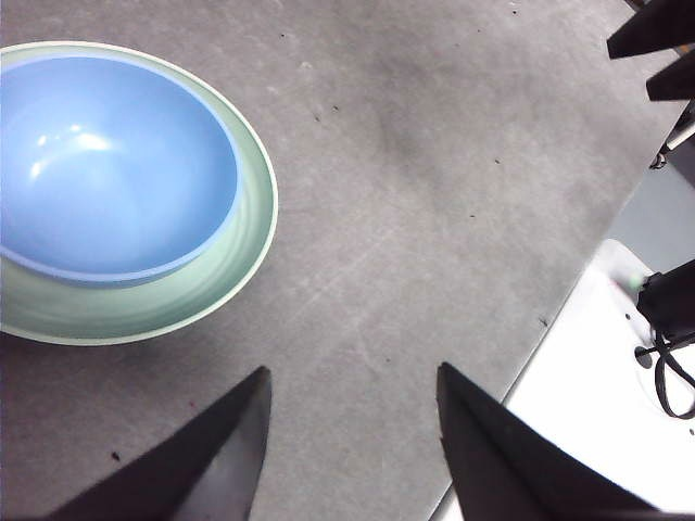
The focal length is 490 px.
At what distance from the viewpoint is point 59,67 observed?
0.265 metres

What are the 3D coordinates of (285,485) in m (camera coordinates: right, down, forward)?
(-0.039, 0.125, 0.274)

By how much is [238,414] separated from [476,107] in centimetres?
46.5

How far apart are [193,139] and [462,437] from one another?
267 mm

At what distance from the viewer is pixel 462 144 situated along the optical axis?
0.464m

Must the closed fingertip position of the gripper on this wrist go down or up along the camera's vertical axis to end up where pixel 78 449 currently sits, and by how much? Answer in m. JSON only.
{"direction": "down", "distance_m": 0.063}

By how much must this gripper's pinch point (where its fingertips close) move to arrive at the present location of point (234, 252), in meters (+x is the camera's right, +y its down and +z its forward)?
(-0.072, -0.035, 0.167)

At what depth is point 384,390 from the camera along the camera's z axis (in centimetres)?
32.4

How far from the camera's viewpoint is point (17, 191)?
0.262 meters

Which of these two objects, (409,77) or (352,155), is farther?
(409,77)

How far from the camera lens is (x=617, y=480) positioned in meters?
0.369

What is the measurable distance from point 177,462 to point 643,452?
420 millimetres

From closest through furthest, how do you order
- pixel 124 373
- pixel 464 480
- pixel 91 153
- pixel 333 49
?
pixel 464 480
pixel 124 373
pixel 91 153
pixel 333 49

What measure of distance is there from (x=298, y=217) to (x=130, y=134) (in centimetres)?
11.8

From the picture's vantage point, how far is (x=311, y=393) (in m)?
0.303

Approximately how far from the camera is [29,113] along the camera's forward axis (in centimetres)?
26.7

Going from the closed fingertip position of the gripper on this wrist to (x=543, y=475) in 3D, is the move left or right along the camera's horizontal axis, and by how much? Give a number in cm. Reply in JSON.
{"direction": "right", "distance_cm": 2.7}

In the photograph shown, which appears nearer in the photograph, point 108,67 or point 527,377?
point 108,67

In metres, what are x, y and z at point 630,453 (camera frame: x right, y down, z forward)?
(0.213, 0.149, 0.385)

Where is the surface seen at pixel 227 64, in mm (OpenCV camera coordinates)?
(-100, -153, 385)

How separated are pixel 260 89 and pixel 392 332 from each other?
0.215 m

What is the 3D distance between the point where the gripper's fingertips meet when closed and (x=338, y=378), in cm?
19.7

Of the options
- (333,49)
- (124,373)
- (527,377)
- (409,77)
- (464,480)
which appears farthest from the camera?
(409,77)

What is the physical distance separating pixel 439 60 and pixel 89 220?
1.235 ft

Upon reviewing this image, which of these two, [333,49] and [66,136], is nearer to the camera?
[66,136]

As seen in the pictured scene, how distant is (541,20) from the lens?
637 mm

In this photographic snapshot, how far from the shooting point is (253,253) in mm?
287
